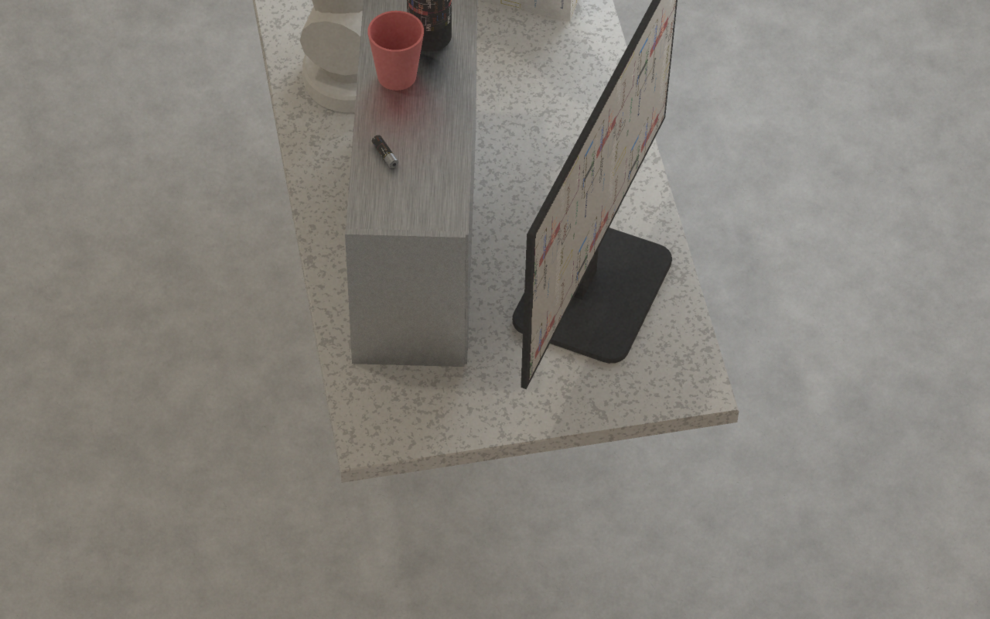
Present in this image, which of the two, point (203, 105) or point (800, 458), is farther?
point (203, 105)

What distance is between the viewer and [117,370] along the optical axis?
4.115m

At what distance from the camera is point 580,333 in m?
3.388

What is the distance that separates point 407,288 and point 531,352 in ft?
0.623

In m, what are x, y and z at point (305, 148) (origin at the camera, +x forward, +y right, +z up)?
(3.596, -0.278, 0.235)

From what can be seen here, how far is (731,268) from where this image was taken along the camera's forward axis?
4.265 meters

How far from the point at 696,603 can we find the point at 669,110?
3.394 ft

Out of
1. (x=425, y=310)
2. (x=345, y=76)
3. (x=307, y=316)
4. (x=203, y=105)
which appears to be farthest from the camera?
(x=203, y=105)

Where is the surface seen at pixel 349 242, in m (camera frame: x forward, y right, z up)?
(3.152, -0.187, 0.086)

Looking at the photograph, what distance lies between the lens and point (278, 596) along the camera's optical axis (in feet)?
12.650

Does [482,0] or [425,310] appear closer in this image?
[425,310]

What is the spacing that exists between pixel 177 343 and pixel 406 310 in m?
0.982

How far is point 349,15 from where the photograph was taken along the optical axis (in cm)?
351.6

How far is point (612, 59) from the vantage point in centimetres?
371.2

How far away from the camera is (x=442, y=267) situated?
3.188 m

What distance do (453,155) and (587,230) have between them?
204mm

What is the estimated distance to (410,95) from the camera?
3.285 metres
